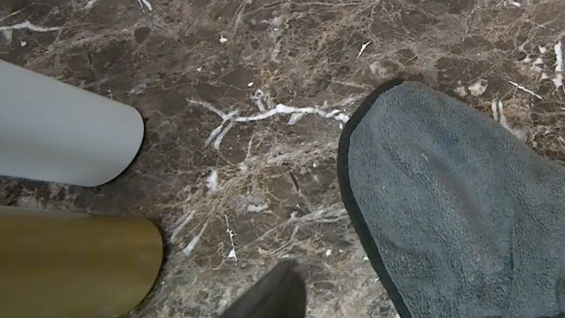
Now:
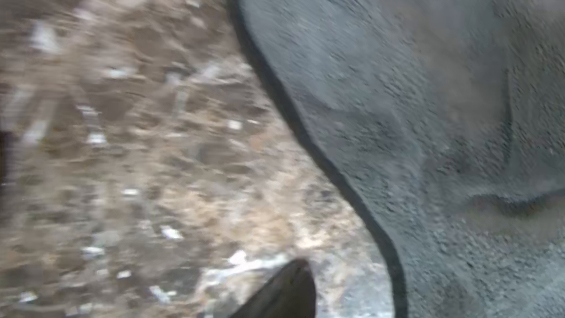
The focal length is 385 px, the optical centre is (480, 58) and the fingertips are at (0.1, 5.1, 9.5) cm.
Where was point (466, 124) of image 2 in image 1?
[485, 264]
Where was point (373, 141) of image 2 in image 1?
[423, 272]
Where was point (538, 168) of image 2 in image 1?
[529, 299]
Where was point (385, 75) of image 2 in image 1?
[437, 227]
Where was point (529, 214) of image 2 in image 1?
out of view
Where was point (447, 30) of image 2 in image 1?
[476, 200]
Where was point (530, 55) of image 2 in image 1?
[526, 222]
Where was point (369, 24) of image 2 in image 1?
[430, 193]
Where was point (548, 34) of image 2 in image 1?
[536, 210]
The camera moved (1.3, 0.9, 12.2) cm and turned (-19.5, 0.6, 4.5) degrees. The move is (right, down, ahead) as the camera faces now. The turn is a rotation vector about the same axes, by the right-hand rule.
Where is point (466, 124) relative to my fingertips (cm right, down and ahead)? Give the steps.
In image 1: (485, 264)
Lens distortion: small
With the camera's turn undone = (485, 264) rotated by (19.5, -0.6, -4.5) degrees = (490, 116)
Shift in x = 490 - 466 = 24 px
Pixels from centre = 490 - 480 = 10 px
Depth = (focal length * move right - pixels from centre * move ahead) / shift = (385 * 1.3 - 10 * 12.2) / 24 = (500.5 - 122) / 24 = 378.5 / 24 = 15.8 cm
Right of the camera ~ -0.6 cm
Down from the camera ~ 2.5 cm
Offset = (right, down, depth) - fingertips = (-0.6, 2.5, 15.8) - (0.1, 5.1, 9.5) = (-0.7, -2.6, 6.3) cm
Between the fingers? no
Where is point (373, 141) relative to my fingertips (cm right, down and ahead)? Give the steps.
In image 1: (423, 272)
Lens distortion: small
With the camera's turn undone = (423, 272) rotated by (19.5, -0.6, -4.5) degrees = (436, 127)
Shift in x = 436 - 373 = 63 px
Pixels from centre = 436 - 480 = -44 px
Depth = (focal length * move right - pixels from centre * move ahead) / shift = (385 * 1.3 - (-44) * 12.2) / 63 = (500.5 - (-536.8)) / 63 = 1037.3 / 63 = 16.5 cm
Right of the camera ~ -4.6 cm
Down from the camera ~ 3.3 cm
Offset = (right, down, depth) - fingertips = (-4.6, 3.3, 16.5) - (0.1, 5.1, 9.5) = (-4.7, -1.8, 7.0) cm
Between the fingers? no
